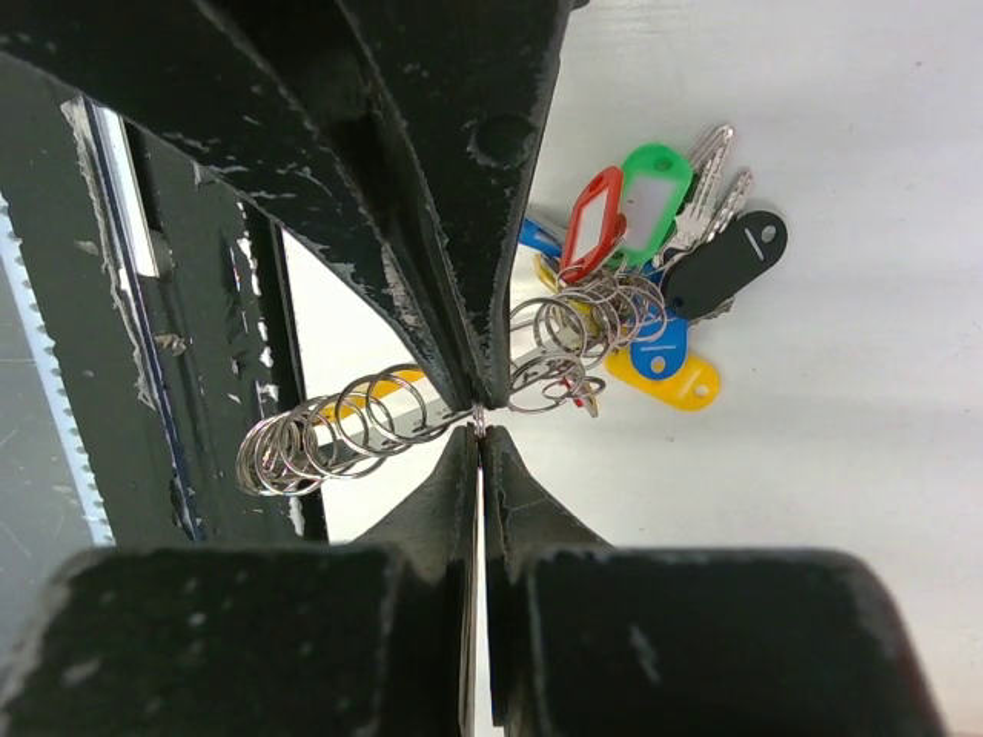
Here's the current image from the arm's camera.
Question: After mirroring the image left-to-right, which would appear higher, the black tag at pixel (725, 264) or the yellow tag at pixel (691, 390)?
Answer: the black tag

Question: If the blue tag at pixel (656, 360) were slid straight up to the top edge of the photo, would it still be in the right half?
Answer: yes

